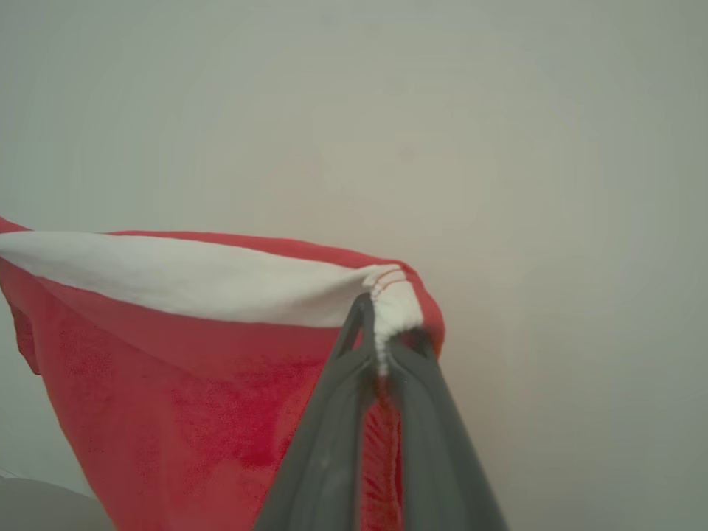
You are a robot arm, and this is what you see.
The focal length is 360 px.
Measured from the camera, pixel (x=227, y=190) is 0.411 metres away.
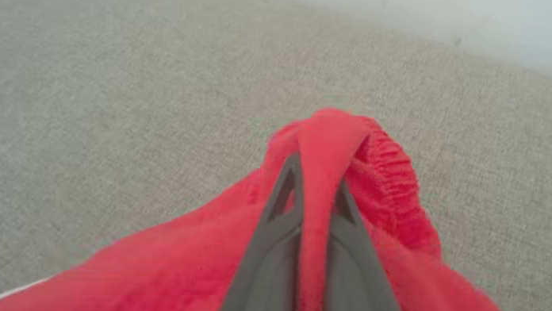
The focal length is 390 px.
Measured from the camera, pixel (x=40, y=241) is 0.191 metres away.
